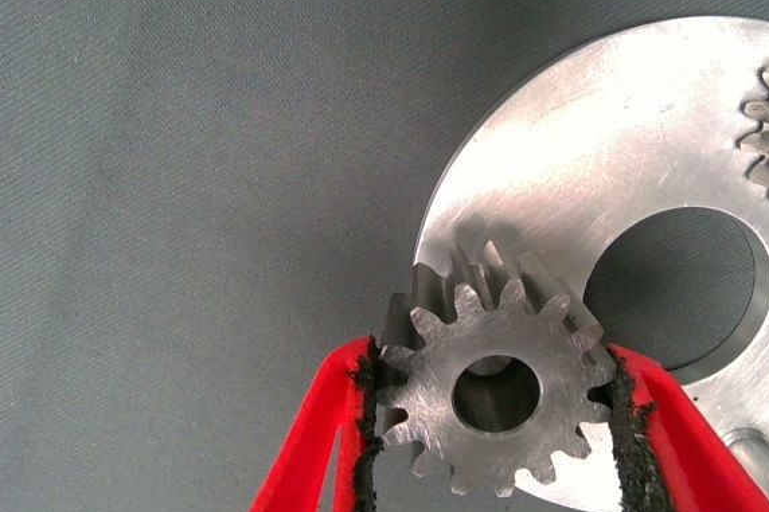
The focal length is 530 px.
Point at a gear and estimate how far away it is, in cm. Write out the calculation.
Location: (503, 372)
Endpoints: (451, 480), (544, 268)
Size in the image = sqrt((544 - 451)**2 + (480 - 268)**2) = 232 px
Physical size ~ 4.1 cm
Distance = focal length * physical size / size in the image = 530 * 4.1 / 232 = 9.4 cm
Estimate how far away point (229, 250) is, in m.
0.129
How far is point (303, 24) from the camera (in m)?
0.116
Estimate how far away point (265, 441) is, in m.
0.144
